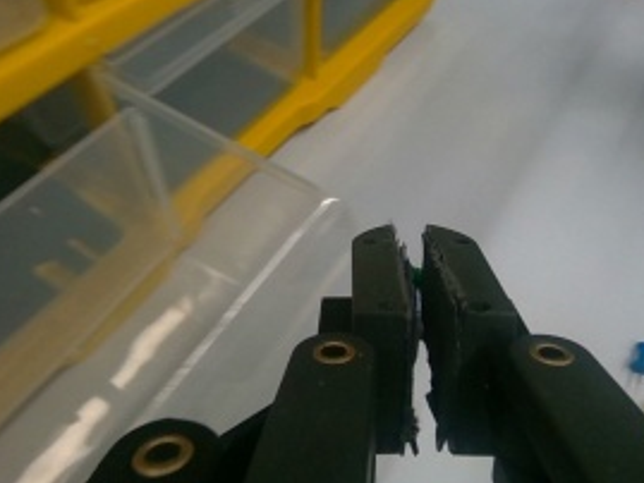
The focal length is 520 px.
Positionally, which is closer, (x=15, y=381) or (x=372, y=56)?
(x=15, y=381)

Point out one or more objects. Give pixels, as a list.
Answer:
- small green push pin [415, 273]

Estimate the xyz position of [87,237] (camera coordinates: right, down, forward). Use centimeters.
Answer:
(-7.5, -0.1, 17.2)

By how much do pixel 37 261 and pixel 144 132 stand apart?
5.0cm

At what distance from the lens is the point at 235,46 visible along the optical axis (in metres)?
0.226

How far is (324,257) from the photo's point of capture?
0.446 ft

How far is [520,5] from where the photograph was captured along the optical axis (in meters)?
0.385

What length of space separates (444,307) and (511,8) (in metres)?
0.375

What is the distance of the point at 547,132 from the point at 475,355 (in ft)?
0.884

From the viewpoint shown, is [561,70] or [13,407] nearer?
[13,407]

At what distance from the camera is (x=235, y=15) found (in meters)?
0.195

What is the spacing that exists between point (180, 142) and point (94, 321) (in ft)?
0.290

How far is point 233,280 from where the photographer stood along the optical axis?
0.239 m

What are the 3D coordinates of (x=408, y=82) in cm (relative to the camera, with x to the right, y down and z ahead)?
(5.6, -10.2, 32.7)

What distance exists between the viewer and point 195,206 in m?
0.209

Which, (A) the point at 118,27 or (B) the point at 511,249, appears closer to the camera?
(A) the point at 118,27

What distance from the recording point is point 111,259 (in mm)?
191

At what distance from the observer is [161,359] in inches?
8.58
